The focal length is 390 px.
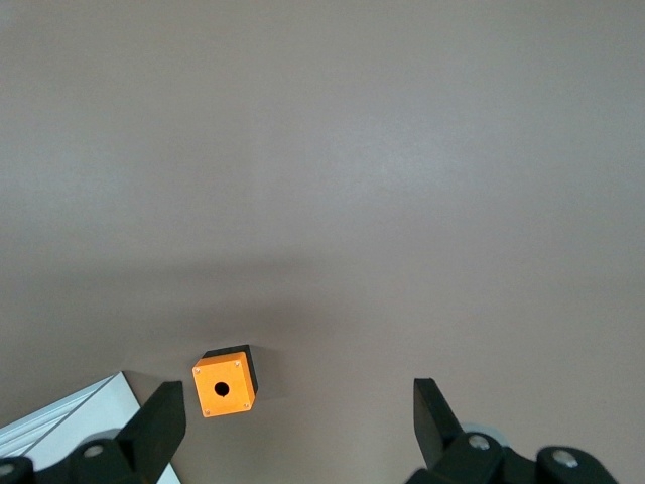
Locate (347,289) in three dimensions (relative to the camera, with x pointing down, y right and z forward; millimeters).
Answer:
(72, 35, 607)

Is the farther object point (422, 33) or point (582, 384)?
point (582, 384)

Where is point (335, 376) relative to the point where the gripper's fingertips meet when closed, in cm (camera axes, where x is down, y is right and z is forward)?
(15.3, 2.7, 46.0)

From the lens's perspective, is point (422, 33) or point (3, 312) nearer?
point (422, 33)

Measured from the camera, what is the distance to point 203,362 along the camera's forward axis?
57.4 cm

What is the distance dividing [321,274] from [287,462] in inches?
12.64

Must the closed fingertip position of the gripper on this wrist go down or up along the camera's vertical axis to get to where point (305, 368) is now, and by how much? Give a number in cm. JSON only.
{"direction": "down", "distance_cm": 14.0}

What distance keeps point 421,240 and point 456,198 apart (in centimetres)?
8.2

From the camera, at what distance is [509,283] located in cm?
60.4

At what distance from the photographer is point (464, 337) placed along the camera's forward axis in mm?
614

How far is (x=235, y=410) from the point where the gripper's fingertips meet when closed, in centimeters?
45.6

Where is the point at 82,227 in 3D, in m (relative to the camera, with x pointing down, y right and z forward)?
(-0.025, -0.376, 0.600)

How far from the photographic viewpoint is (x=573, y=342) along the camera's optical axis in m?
0.613

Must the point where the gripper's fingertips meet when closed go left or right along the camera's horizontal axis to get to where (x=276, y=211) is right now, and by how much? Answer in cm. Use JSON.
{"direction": "left", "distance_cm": 6.3}

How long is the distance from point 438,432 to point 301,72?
55.5cm

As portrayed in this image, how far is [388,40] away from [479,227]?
0.308m

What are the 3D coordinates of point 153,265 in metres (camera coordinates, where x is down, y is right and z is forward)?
(0.034, -0.267, 0.606)

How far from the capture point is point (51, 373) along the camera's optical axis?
2.046 feet

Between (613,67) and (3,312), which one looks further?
(3,312)

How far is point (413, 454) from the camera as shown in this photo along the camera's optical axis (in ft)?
2.091

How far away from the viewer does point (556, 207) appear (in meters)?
0.590

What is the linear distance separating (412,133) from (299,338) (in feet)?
1.177

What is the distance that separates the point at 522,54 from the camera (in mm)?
565

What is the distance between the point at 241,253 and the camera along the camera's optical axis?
60.3cm

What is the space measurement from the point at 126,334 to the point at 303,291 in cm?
29.2
